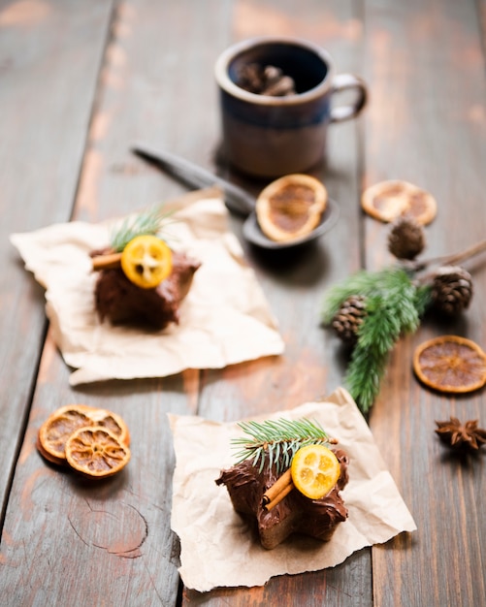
The span of the dried citrus slice near <73, 423> along its longest direction is 4.8 centimetres.
The width of the chocolate covered dessert near <286, 496> is 6.6 centimetres.
The blue ceramic mug near <282, 116> has a width of 8.9 centimetres.
The estimated width of the crumpled parchment paper near <203, 313> is 13.7 centimetres.
